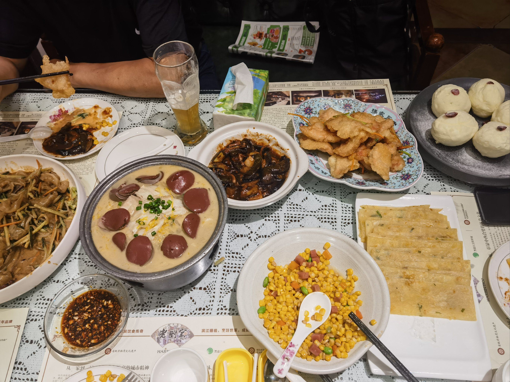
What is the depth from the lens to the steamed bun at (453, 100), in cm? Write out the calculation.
Opposite edges: (431, 102), (470, 102)
Physical span across the line of sight ≈ 8.3 cm
Apparent span = 470 − 431 = 39 px
Focal length ≈ 430 px
Distance from the camera = focal length × physical span / apparent span = 430 × 8.3 / 39 = 91.5 cm
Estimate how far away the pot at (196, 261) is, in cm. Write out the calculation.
Opposite edges: (79, 222), (225, 222)
Physical span across the line of sight ≈ 25.7 cm
Apparent span = 225 − 79 = 146 px
Distance from the camera = focal length × physical span / apparent span = 430 × 25.7 / 146 = 75.7 cm
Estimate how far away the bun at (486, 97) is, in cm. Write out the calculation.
Opposite edges: (486, 78), (486, 117)
Physical span across the line of sight ≈ 8.3 cm
Apparent span = 117 − 78 = 39 px
Distance from the camera = focal length × physical span / apparent span = 430 × 8.3 / 39 = 91.5 cm
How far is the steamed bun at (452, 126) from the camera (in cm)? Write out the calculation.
Opposite edges: (430, 128), (478, 128)
Physical span across the line of sight ≈ 9.5 cm
Apparent span = 478 − 430 = 48 px
Distance from the camera = focal length × physical span / apparent span = 430 × 9.5 / 48 = 85.1 cm
